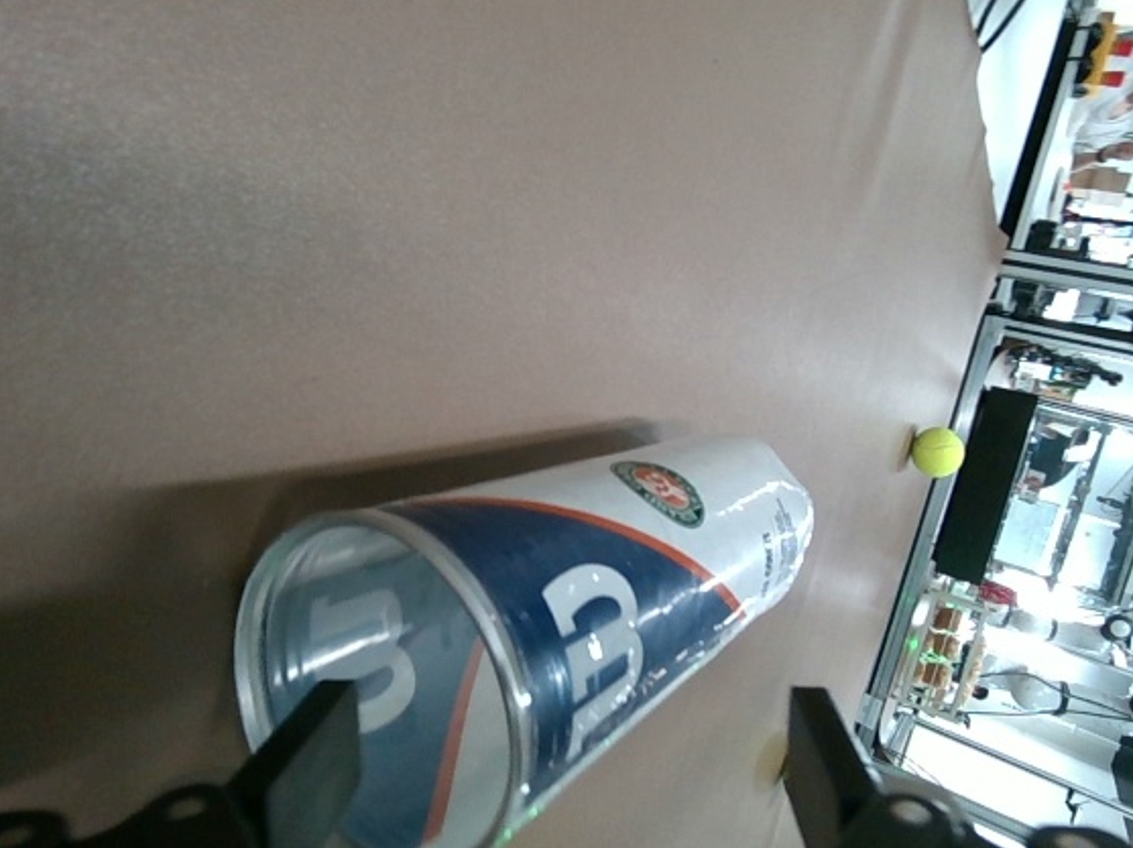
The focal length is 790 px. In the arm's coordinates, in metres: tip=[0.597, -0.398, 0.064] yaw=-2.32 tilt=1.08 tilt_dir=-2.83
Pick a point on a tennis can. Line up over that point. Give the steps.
Tennis can: at (538, 641)
Going straight down, the gripper lands at: (575, 735)
Gap right in the image ≈ -0.002 m
Gap up in the image ≈ 0.026 m
Image right, in the arm's axes = (cos(yaw), sin(yaw)) = (cos(-2.32), sin(-2.32)) = (-0.681, -0.732)
Image up, in the arm's axes = (-sin(yaw), cos(yaw)) = (0.732, -0.681)
Move = gap right × image right + gap up × image up = -0.002 × (-0.681, -0.732) + 0.026 × (0.732, -0.681) = (0.020, -0.016) m
New position = tip + move = (0.597, -0.398) + (0.020, -0.016) = (0.617, -0.414) m
Distance to move = √(0.020² + (-0.016)²) = 0.026 m
Lined up before moving (within 0.02 m)? 0.026 ≥ 0.02, so no
